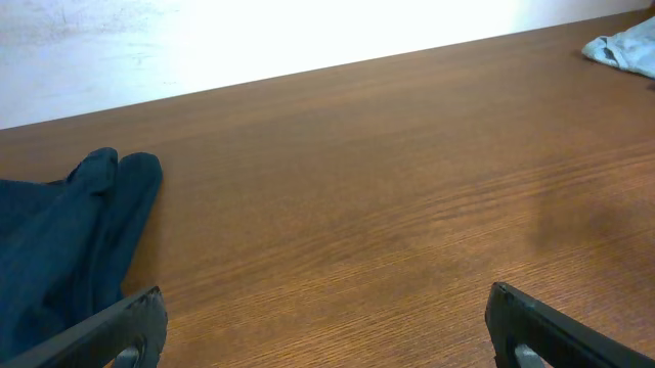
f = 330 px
Question: Check if the spot at (42, 109) is closer to camera than the spot at (131, 337). (yes/no)
Answer: no

Question: What's the 3D distance the spot at (73, 237) to the spot at (526, 246)? (Unit: m)
Answer: 0.368 m

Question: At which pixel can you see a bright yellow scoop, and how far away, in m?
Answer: not in this picture

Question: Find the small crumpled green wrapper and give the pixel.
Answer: not visible

